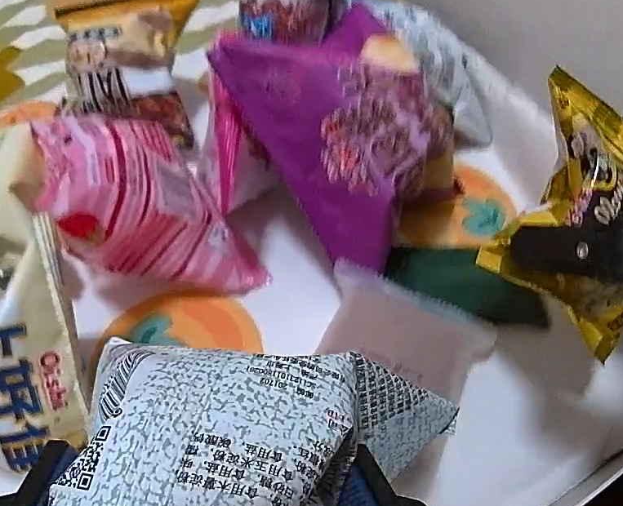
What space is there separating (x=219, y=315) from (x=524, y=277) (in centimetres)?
14.5

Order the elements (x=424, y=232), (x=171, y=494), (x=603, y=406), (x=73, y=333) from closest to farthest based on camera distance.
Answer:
(x=171, y=494) < (x=73, y=333) < (x=603, y=406) < (x=424, y=232)

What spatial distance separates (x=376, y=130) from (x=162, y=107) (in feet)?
0.482

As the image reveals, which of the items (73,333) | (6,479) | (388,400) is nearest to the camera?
(388,400)

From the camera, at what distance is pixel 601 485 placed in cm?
19.2

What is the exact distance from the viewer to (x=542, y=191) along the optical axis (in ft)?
0.961

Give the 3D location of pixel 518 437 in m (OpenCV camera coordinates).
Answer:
(0.101, 0.082, 0.213)

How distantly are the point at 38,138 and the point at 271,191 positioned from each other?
13.5cm

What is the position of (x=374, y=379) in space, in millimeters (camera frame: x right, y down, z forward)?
(16, 30, 121)

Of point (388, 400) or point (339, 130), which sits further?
point (339, 130)

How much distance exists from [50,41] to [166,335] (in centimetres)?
78.5

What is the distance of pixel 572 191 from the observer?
0.631 feet

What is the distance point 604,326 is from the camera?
177mm

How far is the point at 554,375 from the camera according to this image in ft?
0.769

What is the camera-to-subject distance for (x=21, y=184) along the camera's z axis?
8.91 inches

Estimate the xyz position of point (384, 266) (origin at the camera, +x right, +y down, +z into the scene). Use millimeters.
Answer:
(34, 6, 234)

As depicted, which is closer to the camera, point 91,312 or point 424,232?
point 91,312

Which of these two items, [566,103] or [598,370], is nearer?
[566,103]

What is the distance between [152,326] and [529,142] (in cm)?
25.2

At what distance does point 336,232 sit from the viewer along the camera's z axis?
0.226 metres

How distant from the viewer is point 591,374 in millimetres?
234

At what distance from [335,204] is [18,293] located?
13.5 cm

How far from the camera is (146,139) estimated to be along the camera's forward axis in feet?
0.751
